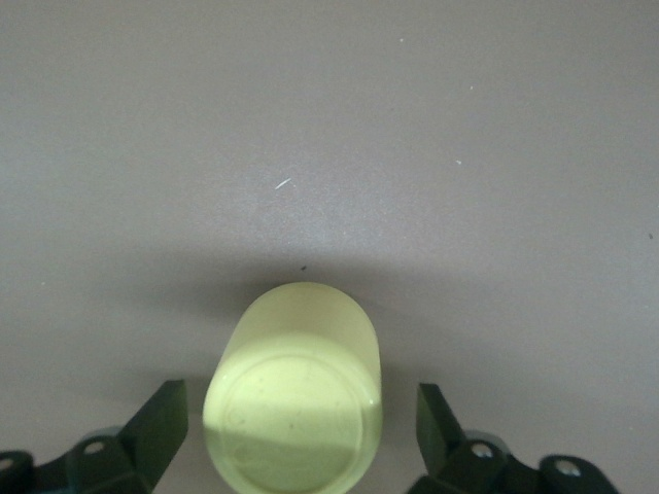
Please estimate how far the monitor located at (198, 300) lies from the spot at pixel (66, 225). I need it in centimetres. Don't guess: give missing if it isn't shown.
missing

Figure out whether the spot at pixel (215, 38) or the cup is nearer the camera. Don't guess: give missing if it isn't shown.
the cup

Work out how far the spot at pixel (384, 343) is from the camera's viewpoint. I need it in centimetres.
20.3 centimetres

